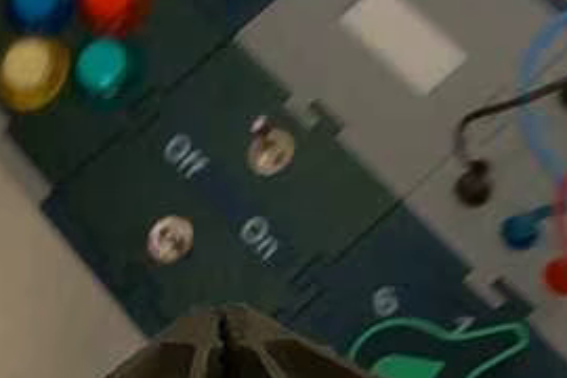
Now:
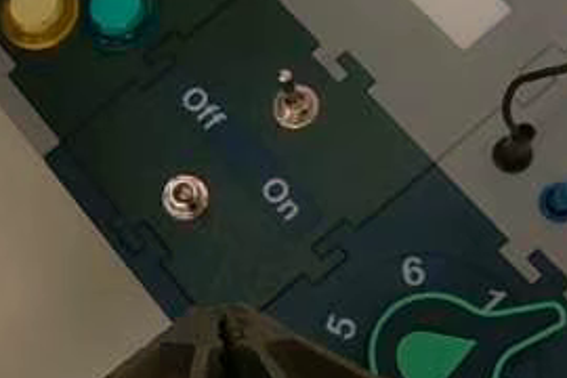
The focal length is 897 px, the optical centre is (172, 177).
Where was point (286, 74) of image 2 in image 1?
[261, 122]
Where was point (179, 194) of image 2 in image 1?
[164, 236]
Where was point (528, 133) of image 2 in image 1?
[482, 168]
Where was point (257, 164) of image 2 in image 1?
[236, 207]
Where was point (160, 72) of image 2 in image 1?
[144, 124]
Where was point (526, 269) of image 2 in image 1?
[490, 296]
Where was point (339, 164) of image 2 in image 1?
[313, 204]
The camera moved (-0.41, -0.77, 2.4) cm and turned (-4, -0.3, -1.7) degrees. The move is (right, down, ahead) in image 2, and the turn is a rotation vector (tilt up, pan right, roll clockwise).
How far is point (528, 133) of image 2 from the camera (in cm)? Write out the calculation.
Match in image 1: (482, 168)
Lens distortion: small
With the camera's turn undone = (482, 168) rotated by (4, 0.3, 1.7) degrees = (489, 114)
Parallax in x = 489 - 528 = -39 px
Pixels from centre = 489 - 172 = 317 px
Depth = (focal length × move right - pixels from centre × move ahead) / parallax = (897 × (-0.41) - 317 × 2.4) / (-39) = (-367.77 - 760.8) / (-39) = -1128.57 / (-39) = 28.9 cm
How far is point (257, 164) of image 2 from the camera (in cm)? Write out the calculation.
Match in image 1: (236, 207)
Lens distortion: small
With the camera's turn undone = (236, 207) rotated by (4, 0.3, 1.7) degrees = (241, 146)
Parallax in y = 146 - 164 = -18 px
Pixels from centre = 146 - 177 = -31 px
Depth = (focal length × move down - pixels from centre × move ahead) / parallax = (897 × (-0.77) - (-31) × 2.4) / (-18) = (-690.69 - (-74.4)) / (-18) = -616.29 / (-18) = 34.2 cm
